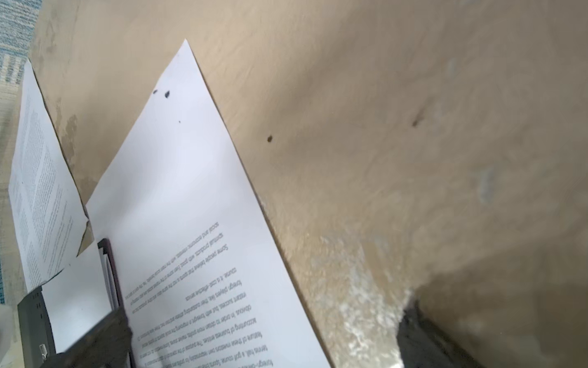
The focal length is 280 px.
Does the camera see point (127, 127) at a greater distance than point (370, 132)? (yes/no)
yes
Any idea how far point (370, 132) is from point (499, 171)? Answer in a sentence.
That's roughly 1.6 inches.
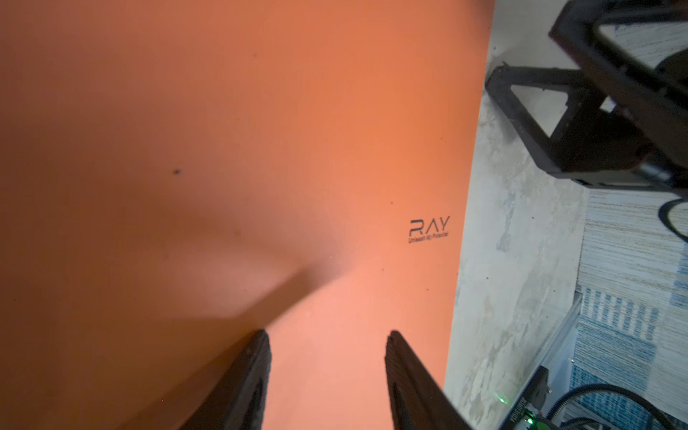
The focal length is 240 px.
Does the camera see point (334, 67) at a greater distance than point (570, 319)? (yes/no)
no
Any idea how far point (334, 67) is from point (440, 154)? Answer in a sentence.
That's roughly 3.3 inches.
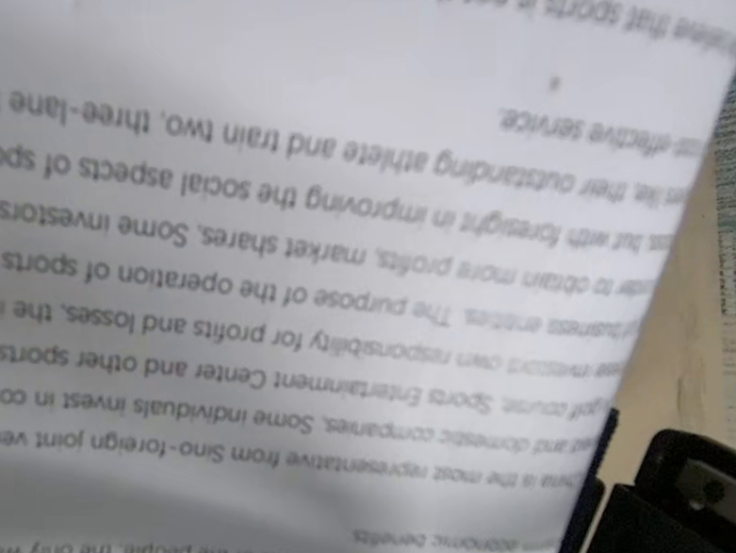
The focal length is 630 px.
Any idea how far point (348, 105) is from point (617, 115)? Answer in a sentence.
That's roughly 1.4 inches.
